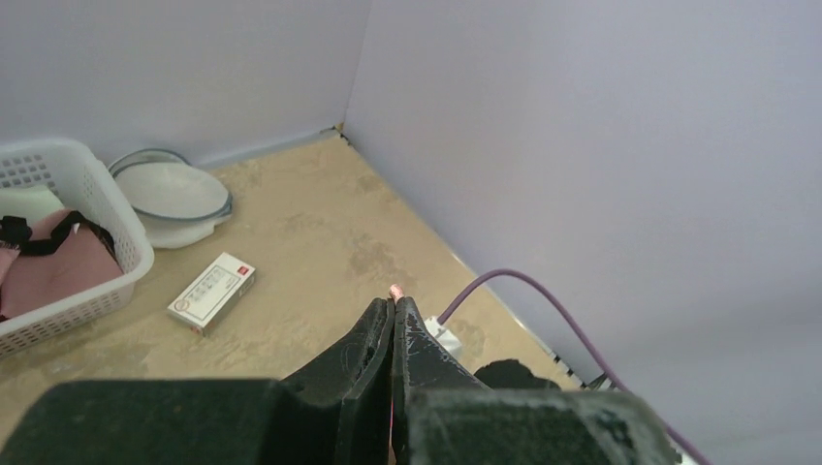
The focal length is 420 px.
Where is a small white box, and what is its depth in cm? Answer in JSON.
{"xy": [212, 294], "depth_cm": 55.7}
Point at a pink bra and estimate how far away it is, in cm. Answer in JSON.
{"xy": [58, 261], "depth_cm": 47.9}
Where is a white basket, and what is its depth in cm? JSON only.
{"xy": [55, 162], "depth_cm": 55.9}
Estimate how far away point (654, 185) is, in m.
0.537
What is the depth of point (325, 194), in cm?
78.5
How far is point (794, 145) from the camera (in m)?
0.429
